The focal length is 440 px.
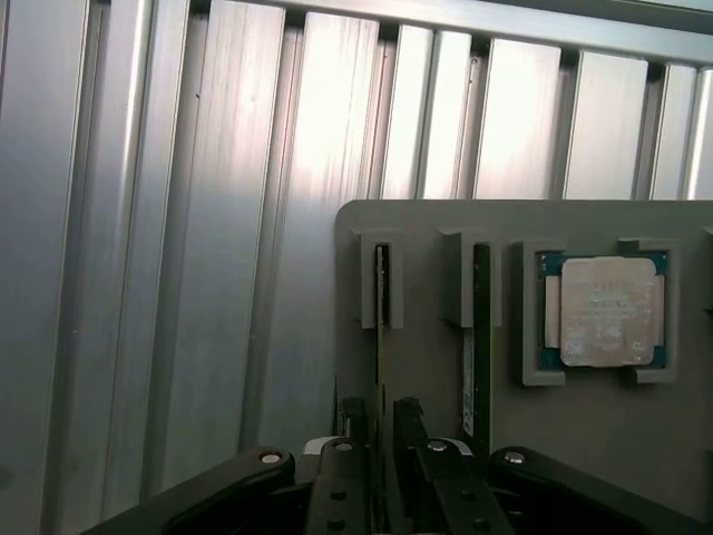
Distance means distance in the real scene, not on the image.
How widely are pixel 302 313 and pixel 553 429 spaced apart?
11.7 cm

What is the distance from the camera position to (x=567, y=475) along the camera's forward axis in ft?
0.30

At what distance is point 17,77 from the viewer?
17.9cm

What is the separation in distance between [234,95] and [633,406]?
0.706ft

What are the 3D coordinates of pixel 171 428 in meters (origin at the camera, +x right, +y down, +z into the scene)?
(-0.078, 0.066, 0.186)

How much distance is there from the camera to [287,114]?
0.19 metres

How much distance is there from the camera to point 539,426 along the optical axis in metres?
0.18

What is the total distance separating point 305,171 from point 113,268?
9.1 centimetres

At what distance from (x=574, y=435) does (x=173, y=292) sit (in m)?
0.18

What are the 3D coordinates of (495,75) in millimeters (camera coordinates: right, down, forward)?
(61, -85, 188)

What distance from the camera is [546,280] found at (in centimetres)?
17.1

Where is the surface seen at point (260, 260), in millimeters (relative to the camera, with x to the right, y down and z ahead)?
(-40, -5, 187)

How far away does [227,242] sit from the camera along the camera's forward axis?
0.18 m

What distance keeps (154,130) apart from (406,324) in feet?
0.43

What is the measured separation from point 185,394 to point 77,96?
13.2 centimetres

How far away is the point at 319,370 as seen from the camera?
187mm

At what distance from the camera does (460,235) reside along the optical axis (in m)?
0.16

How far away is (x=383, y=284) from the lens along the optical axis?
0.16 meters
